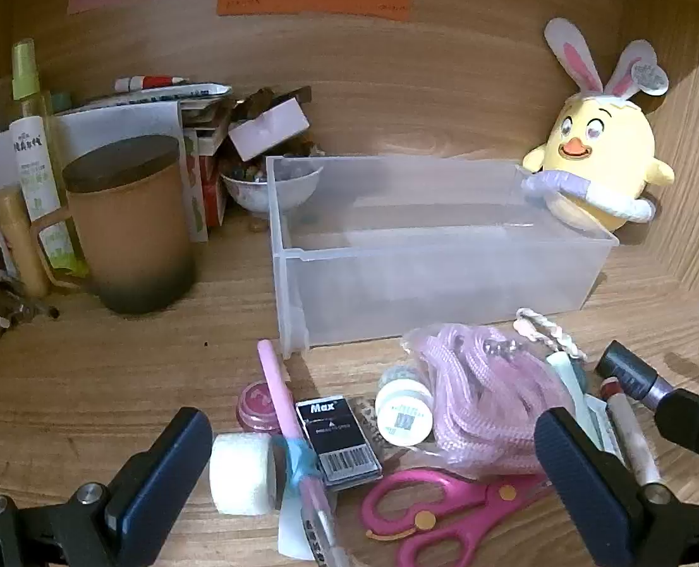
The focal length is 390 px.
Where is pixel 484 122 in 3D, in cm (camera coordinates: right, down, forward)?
(17.1, -21.0, 45.0)

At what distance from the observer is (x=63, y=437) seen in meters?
0.176

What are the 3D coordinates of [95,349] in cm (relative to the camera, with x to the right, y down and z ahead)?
(-18.5, 4.5, 23.6)

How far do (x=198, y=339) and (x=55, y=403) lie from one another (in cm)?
11.5

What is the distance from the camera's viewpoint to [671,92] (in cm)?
31.8

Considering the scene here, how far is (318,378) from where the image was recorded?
23.3 cm

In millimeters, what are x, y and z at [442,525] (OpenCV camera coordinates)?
(42, 113, 153)

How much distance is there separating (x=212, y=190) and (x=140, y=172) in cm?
12.6

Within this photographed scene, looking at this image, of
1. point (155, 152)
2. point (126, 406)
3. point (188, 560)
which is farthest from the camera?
point (155, 152)

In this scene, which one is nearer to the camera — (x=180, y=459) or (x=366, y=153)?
(x=180, y=459)

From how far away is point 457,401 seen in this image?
0.174 m

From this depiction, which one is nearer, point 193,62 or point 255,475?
point 255,475

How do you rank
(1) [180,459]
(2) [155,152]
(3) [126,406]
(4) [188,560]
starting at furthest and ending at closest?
(2) [155,152], (3) [126,406], (4) [188,560], (1) [180,459]

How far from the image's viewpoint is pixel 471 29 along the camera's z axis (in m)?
0.374

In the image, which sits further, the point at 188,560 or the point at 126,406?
the point at 126,406

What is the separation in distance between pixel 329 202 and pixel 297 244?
0.162ft

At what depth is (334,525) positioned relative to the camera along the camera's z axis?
0.136 m

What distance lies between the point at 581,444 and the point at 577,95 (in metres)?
0.470

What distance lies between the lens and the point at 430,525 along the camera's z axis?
15.0 cm

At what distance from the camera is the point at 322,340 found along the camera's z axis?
24.8 cm

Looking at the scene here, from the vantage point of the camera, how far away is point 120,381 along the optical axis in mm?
217

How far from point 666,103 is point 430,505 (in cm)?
52.9

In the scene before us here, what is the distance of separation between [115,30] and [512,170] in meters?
0.463
